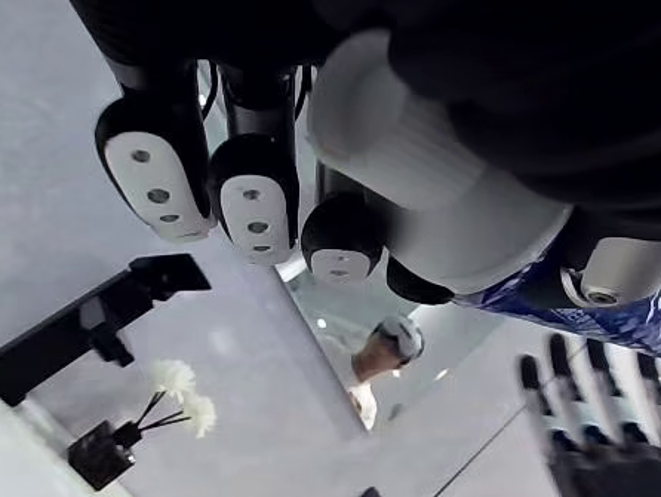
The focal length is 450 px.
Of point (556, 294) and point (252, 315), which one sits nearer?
point (556, 294)

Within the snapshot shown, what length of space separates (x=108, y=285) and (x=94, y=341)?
0.07 m

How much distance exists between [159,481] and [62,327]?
10.29 inches

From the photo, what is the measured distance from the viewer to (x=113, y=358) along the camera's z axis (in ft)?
1.42

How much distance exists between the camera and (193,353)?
0.58m

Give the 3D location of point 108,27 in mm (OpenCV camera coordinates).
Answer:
(-34, -34, 75)

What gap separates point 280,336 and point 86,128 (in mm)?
335

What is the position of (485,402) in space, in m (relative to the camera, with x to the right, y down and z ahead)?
(0.303, 0.302, 0.839)

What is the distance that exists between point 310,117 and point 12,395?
463mm

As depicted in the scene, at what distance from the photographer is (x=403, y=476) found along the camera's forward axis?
0.77 m

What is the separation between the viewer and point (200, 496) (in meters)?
0.61

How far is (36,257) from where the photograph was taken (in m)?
0.49

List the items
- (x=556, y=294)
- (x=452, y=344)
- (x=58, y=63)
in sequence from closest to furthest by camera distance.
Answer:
(x=556, y=294)
(x=58, y=63)
(x=452, y=344)

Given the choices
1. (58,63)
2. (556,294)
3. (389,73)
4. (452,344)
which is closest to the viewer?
(389,73)

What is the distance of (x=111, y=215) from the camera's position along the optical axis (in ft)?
1.68

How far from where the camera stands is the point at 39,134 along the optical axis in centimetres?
47.1

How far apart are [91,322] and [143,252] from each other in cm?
11.0

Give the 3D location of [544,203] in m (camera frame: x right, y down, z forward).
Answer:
(0.036, -0.007, 0.074)

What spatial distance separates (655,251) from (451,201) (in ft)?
0.13

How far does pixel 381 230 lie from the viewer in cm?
11.3

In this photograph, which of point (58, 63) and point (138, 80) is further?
point (58, 63)

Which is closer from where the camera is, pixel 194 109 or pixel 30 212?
pixel 194 109

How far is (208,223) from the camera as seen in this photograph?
0.13m
